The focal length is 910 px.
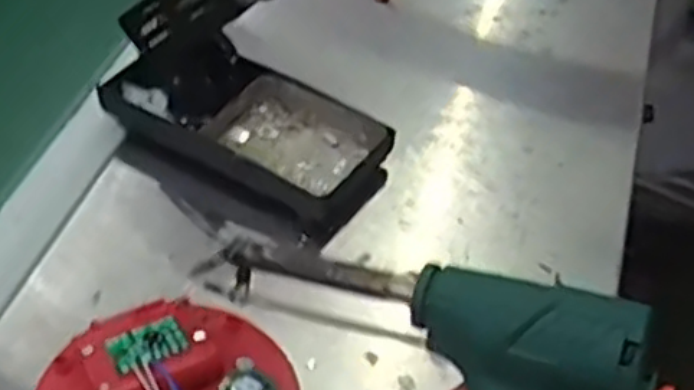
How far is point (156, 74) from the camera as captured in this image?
0.549 metres

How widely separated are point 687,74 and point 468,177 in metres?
0.445

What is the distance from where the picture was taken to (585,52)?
0.913m

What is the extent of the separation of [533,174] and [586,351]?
245 mm

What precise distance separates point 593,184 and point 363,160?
14.1cm

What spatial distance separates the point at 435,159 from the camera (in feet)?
1.799

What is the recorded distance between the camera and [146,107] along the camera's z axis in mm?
564

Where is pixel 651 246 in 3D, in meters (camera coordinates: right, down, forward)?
(0.291, 0.051, 0.884)

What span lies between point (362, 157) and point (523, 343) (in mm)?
234

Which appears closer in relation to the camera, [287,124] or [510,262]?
[510,262]

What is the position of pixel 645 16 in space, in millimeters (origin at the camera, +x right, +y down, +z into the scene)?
(275, -163, 875)

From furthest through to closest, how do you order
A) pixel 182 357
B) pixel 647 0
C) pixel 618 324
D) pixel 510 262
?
pixel 647 0, pixel 510 262, pixel 182 357, pixel 618 324

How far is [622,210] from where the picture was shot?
1.771 feet

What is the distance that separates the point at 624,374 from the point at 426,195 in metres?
0.233

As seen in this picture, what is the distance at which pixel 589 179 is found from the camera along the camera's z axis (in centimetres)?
55.8

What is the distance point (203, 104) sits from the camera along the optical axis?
1.829 feet

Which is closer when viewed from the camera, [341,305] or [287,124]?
[341,305]

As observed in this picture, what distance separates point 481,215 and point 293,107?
13.3 cm

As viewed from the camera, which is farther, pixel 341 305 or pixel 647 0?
pixel 647 0

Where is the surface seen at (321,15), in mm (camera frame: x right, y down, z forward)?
(-21, -140, 730)

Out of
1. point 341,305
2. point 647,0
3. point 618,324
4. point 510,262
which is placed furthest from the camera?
point 647,0

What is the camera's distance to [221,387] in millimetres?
412

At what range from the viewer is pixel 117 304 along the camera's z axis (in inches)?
18.00
